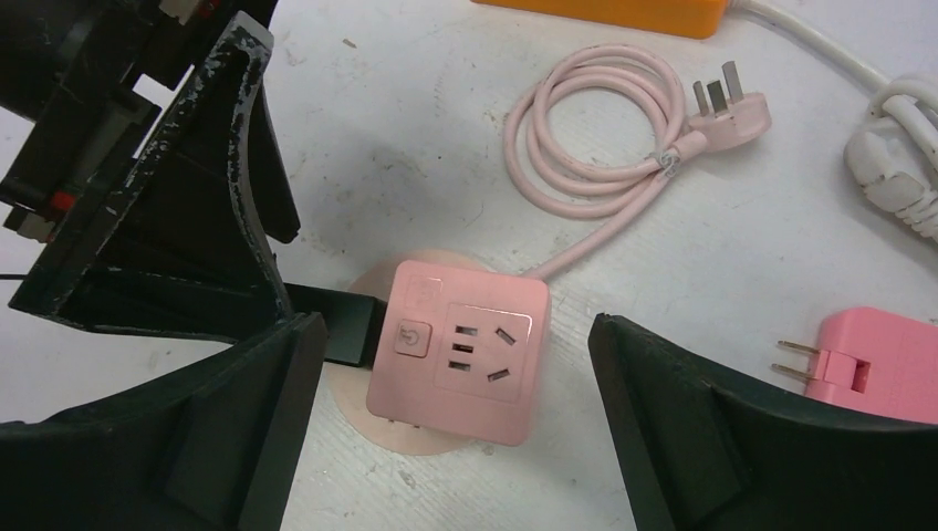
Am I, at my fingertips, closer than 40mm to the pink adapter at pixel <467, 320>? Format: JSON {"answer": true}
